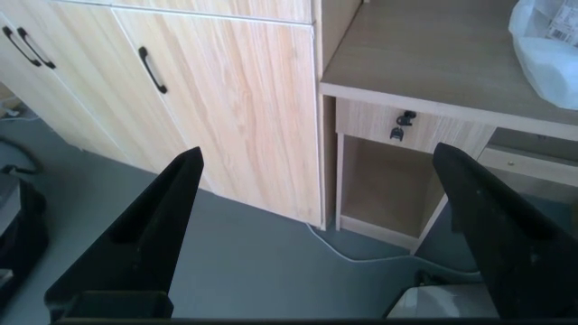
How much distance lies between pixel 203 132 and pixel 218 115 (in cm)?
10.5

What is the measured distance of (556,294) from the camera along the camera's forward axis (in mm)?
73

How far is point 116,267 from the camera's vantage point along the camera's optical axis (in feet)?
0.251

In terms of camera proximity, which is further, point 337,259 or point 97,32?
point 337,259

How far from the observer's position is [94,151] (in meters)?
1.232

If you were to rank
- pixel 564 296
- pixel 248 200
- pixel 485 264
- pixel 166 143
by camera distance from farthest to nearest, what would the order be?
pixel 248 200, pixel 166 143, pixel 485 264, pixel 564 296

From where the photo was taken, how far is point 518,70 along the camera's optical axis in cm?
50.6

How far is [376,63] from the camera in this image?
553mm

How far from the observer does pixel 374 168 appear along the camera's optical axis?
104.8 centimetres

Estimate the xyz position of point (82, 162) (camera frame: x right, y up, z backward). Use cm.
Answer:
(-93.2, 2.0, -134.8)

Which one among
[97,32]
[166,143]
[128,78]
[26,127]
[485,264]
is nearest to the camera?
[485,264]

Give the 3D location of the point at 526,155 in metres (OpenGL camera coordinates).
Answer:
(0.402, 0.020, -0.516)

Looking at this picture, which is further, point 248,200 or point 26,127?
point 26,127

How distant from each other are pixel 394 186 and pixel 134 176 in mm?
1038

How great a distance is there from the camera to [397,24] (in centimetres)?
62.3

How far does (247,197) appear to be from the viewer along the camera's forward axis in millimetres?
1005

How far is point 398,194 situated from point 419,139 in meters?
0.451

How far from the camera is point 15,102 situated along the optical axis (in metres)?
1.550

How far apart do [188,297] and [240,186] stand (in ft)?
1.304

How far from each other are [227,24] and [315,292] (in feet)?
2.588

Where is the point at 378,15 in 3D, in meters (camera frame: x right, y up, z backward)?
(0.192, 0.328, -0.652)

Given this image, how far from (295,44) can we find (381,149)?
69.0cm

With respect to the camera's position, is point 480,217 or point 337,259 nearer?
point 480,217
